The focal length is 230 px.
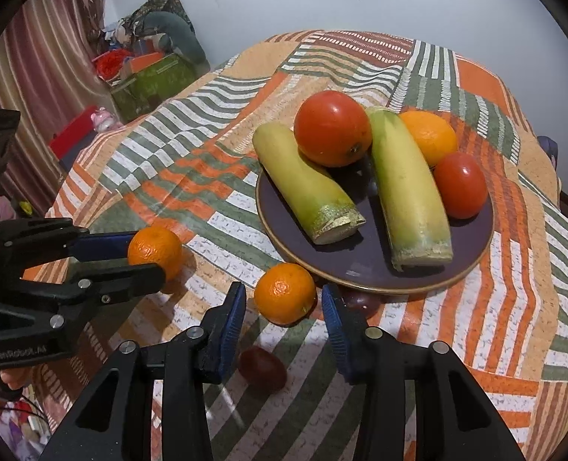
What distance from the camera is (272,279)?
11.6 centimetres

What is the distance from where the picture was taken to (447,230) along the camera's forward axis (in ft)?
0.320

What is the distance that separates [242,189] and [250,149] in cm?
6.6

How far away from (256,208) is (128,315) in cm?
12.9

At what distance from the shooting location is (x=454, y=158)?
0.121 m

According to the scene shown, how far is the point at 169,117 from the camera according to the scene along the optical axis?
0.279 meters

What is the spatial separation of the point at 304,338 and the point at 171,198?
6.93 inches

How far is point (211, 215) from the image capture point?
0.176 metres

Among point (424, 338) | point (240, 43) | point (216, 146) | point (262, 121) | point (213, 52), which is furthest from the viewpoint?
point (213, 52)

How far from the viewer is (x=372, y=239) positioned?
143mm

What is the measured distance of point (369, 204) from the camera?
16.1 centimetres

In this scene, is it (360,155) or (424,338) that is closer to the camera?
(424,338)

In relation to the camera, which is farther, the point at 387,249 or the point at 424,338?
the point at 387,249

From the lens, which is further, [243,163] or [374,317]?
[243,163]

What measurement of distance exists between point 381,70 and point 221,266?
37.8 cm

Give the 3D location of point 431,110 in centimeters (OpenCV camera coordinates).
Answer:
(19.1, -15.6, 22.4)

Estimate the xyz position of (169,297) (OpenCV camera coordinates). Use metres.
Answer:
(-0.078, 0.046, 0.138)

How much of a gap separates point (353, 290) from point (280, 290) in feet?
0.129

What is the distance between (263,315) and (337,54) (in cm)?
40.9

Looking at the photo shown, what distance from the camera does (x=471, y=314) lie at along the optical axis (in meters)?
0.099

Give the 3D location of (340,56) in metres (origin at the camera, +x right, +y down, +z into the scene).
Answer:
(0.098, -0.299, 0.304)

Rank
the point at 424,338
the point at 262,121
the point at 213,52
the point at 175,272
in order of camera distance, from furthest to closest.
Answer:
1. the point at 213,52
2. the point at 262,121
3. the point at 175,272
4. the point at 424,338

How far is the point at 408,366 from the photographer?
0.199ft
